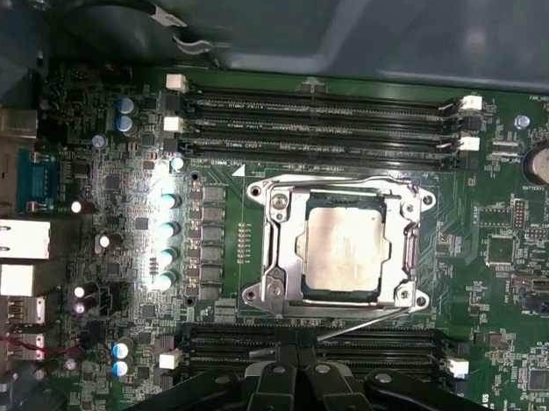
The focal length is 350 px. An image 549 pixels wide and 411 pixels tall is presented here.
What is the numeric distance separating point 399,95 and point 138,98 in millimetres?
140

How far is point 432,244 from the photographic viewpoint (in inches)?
7.65

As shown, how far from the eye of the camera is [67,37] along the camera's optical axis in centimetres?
14.2

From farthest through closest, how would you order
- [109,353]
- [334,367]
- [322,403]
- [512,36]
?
[109,353] > [512,36] > [334,367] > [322,403]

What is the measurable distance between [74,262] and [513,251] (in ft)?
0.80

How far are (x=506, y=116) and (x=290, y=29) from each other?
0.443 ft

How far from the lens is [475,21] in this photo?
0.13 m

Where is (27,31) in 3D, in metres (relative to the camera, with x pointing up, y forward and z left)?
(0.066, 0.131, 0.094)

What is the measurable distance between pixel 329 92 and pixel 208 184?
8.2 cm

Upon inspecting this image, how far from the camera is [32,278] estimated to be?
153 millimetres

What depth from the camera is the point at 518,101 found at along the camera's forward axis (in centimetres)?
19.7

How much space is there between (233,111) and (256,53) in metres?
0.03

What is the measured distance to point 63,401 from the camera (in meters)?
0.18

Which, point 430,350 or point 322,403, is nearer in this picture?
point 322,403

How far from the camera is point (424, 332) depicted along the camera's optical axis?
0.19 m

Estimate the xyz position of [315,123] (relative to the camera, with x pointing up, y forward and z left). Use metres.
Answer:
(0.044, 0.187, -0.022)

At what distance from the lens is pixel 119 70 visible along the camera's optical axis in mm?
177

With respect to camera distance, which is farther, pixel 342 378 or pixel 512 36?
pixel 512 36

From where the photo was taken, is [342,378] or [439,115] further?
[439,115]

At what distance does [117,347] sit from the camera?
175 mm

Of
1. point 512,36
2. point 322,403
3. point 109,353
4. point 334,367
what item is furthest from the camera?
point 109,353

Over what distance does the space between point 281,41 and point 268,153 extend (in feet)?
0.18

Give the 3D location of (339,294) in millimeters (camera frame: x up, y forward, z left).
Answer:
(-48, 186, -35)
